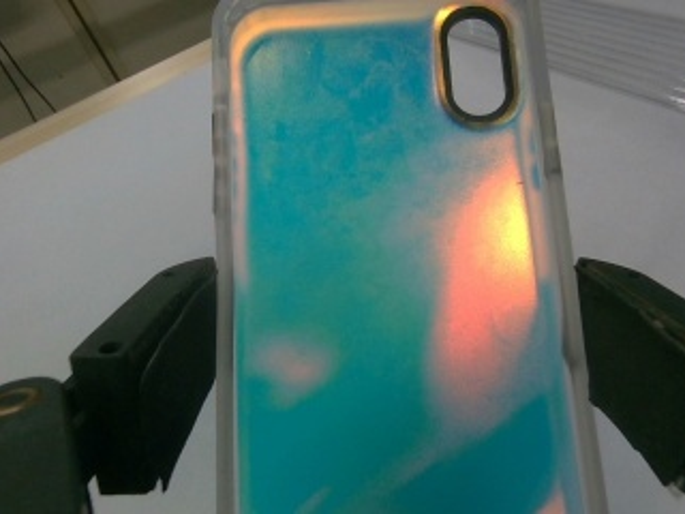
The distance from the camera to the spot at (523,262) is 81 mm.
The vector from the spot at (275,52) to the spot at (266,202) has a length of 30 mm.
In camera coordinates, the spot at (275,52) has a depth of 90 mm.
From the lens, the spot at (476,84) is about 297 mm away.
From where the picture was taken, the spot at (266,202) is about 85 mm away.
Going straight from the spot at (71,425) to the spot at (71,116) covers 454 mm.
